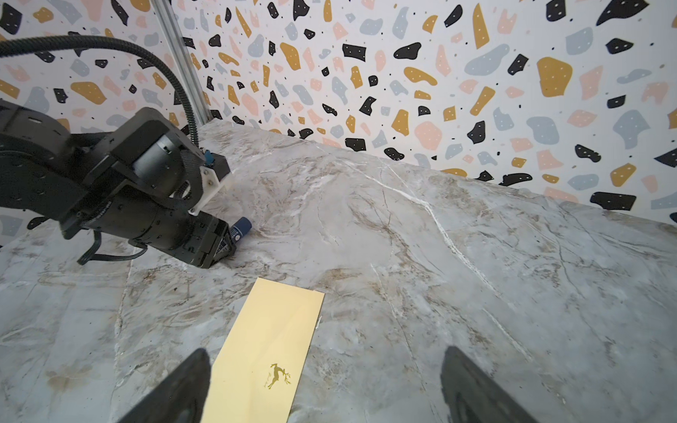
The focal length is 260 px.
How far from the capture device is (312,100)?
2.104ft

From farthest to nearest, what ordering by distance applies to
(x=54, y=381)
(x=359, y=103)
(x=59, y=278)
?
(x=359, y=103) > (x=59, y=278) > (x=54, y=381)

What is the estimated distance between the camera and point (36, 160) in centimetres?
18.5

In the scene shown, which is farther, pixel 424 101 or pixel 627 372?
pixel 424 101

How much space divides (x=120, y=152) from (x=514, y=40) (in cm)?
54.7

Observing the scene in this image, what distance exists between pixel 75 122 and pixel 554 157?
100.6 centimetres

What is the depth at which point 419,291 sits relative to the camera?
0.372 metres

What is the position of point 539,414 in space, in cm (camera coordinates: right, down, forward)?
(20.6, 19.6, 27.1)

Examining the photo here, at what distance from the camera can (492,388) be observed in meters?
0.074

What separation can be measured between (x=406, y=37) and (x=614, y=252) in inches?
18.37

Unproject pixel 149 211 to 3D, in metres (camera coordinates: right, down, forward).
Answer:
(-0.208, 0.000, 0.272)

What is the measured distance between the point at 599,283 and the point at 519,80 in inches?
12.24

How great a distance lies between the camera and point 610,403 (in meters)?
0.277

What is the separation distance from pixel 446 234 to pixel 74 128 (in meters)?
0.831

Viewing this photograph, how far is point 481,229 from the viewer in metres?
0.449

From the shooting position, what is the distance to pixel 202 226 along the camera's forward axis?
1.143 feet

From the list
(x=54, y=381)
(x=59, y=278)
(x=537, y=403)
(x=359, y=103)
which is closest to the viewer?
(x=537, y=403)

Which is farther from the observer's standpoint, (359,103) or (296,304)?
(359,103)

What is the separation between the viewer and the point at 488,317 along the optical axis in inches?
13.49

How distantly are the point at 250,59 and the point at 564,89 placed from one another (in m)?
0.648

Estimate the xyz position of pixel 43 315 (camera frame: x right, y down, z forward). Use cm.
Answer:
(-44.1, 14.6, 36.0)

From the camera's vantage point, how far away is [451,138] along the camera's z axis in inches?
21.51

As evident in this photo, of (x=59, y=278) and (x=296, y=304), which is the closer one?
(x=296, y=304)
